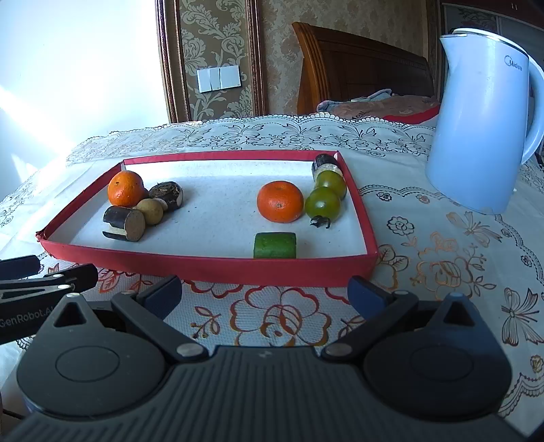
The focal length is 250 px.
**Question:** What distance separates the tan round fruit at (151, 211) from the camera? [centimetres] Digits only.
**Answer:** 24.5

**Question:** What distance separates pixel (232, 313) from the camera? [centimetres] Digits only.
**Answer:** 16.8

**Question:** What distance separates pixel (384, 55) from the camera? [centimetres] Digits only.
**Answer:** 132.2

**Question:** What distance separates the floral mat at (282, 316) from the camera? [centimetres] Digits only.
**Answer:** 16.3

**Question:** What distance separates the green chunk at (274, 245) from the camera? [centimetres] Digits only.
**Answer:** 17.4

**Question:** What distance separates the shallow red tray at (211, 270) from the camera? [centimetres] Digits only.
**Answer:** 17.4

